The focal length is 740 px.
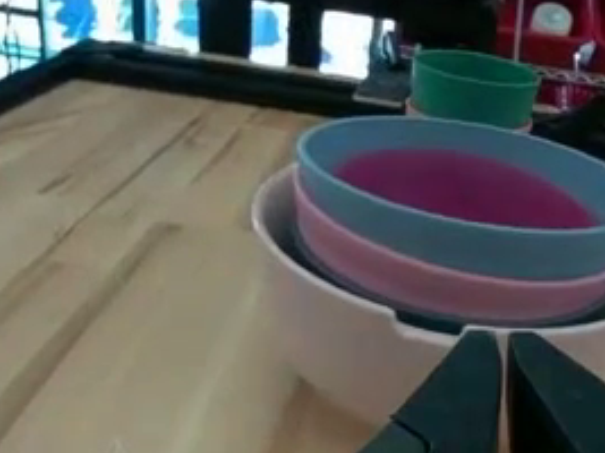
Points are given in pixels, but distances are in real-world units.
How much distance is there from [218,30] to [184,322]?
78.9 centimetres

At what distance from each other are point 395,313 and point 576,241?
7.0 centimetres

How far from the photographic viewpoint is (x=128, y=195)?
0.55 metres

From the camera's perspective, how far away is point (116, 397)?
1.153ft

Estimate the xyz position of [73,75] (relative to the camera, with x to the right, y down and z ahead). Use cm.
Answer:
(-23.4, -15.7, 81.9)

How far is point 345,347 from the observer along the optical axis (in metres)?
0.27

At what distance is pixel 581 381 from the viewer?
0.08 m

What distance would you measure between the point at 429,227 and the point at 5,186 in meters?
0.39

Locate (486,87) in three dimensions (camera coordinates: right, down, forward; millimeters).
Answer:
(113, -86, 442)

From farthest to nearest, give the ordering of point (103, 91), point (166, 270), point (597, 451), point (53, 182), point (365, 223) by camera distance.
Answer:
point (103, 91), point (53, 182), point (166, 270), point (365, 223), point (597, 451)

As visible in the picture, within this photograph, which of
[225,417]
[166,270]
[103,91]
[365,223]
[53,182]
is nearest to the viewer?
[365,223]

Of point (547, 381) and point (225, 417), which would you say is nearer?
point (547, 381)

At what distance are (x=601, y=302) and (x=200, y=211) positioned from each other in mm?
327

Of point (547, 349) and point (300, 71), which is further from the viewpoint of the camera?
point (300, 71)

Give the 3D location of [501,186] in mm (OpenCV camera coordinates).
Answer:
(102, -20, 365)

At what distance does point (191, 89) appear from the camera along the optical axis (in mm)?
810

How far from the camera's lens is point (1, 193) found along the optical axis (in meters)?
0.54

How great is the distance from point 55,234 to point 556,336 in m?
0.35

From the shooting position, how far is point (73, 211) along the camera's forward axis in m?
0.52

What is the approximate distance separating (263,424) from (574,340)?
0.15 metres

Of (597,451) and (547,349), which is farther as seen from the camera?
(547,349)

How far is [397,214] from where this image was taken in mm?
258

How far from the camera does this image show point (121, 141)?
66.0 cm
